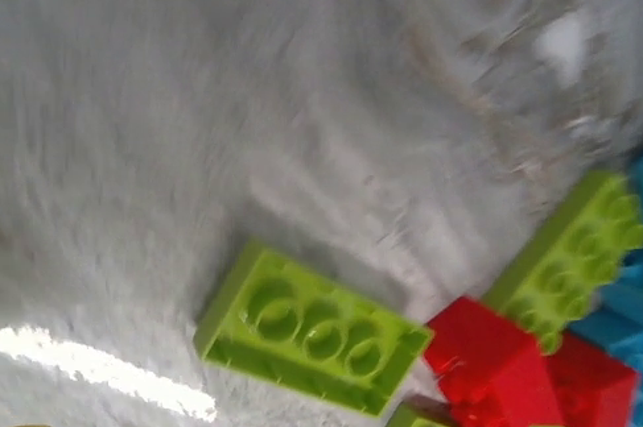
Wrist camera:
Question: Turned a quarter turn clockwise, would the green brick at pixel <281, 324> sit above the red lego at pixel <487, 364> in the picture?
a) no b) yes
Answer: b)

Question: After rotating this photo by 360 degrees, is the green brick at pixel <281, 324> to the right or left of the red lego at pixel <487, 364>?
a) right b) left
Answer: b)

